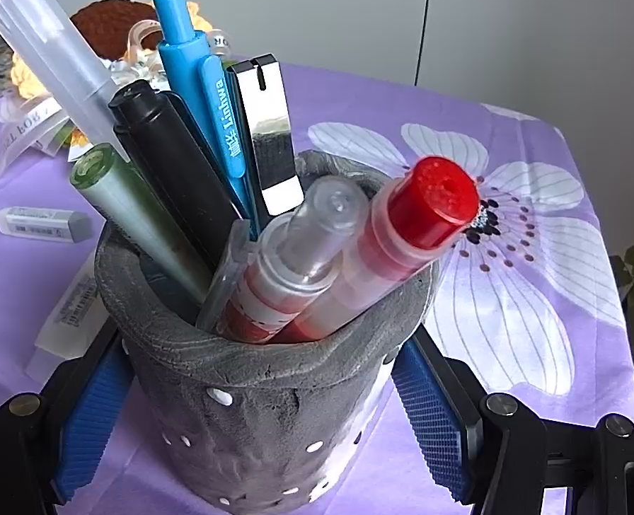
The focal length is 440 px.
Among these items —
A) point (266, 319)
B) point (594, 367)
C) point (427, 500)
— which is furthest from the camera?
point (594, 367)

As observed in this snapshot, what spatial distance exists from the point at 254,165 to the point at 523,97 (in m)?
0.634

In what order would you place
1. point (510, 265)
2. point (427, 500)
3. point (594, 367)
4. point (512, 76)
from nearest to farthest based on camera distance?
1. point (427, 500)
2. point (594, 367)
3. point (510, 265)
4. point (512, 76)

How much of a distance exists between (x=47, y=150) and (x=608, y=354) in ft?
1.231

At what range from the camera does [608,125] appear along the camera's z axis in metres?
0.558

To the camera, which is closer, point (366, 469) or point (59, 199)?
point (366, 469)

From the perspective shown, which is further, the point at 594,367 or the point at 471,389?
the point at 594,367

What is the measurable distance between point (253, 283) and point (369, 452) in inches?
4.57

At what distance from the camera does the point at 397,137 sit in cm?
33.4

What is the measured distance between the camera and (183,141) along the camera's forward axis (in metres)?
0.070

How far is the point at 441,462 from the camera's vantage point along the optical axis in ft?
0.272

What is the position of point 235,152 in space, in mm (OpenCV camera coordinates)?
(-16, -20, 83)

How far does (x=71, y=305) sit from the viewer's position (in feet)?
0.538

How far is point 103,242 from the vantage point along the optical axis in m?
0.079

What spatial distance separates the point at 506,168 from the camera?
31.3 centimetres

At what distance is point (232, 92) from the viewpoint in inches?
3.05

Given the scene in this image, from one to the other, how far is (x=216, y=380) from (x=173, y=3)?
0.066 m

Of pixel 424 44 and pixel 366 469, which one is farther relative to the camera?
pixel 424 44

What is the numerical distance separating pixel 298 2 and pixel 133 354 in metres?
0.644

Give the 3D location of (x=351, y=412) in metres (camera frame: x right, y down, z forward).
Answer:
(0.008, 0.032, 0.087)

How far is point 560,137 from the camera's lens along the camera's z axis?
374mm

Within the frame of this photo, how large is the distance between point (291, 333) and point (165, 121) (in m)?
0.041

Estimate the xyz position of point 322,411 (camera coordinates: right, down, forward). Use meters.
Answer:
(0.001, 0.028, 0.076)
